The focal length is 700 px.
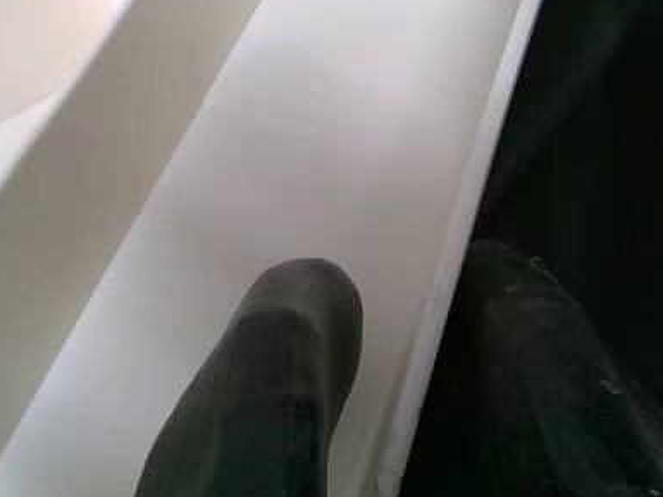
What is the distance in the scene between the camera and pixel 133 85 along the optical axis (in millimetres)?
126

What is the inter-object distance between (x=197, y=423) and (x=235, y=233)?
0.077m

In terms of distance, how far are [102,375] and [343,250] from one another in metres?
0.049

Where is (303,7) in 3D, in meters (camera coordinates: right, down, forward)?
(-0.007, -0.059, 0.169)

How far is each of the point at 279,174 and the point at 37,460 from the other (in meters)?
0.070

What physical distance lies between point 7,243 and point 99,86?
1.21 inches

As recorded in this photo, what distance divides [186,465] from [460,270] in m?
0.037

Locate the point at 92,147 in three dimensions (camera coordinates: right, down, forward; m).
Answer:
(-0.040, -0.017, 0.118)

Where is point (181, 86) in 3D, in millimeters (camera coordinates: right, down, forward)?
(-31, -34, 144)

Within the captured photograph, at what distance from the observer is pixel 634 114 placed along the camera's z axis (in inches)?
5.62

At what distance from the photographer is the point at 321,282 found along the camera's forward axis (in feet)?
0.276

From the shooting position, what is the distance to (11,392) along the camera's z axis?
0.114 meters

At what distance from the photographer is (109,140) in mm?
122

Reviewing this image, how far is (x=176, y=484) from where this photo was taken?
2.40 inches

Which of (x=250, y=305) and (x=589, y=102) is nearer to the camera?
(x=250, y=305)

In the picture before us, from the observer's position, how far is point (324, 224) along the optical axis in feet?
0.453

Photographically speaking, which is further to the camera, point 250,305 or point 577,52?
point 577,52

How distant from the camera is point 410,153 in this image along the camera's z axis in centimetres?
14.2

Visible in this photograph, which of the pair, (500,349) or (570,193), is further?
(570,193)

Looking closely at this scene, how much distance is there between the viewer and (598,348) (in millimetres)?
68
